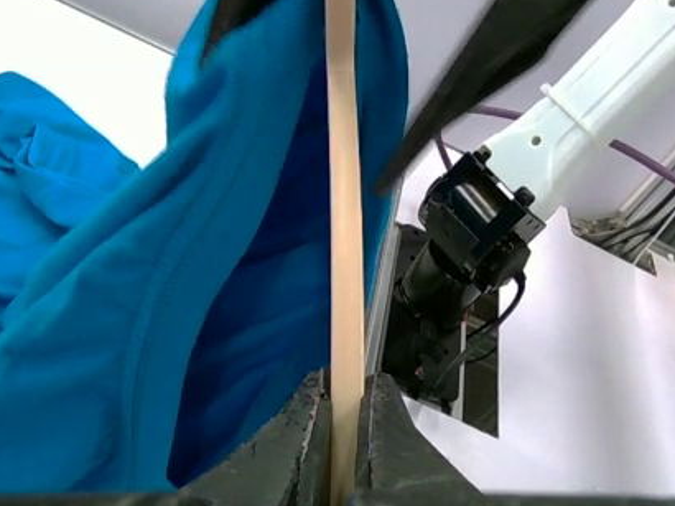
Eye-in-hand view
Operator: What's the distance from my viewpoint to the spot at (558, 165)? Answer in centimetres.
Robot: I'd say 44.7 cm.
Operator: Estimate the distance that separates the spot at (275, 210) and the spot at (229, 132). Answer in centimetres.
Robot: Best guess: 3.7 cm.
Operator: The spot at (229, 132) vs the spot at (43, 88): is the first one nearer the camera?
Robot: Yes.
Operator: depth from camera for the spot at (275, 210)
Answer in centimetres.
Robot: It's 20.0 cm away.
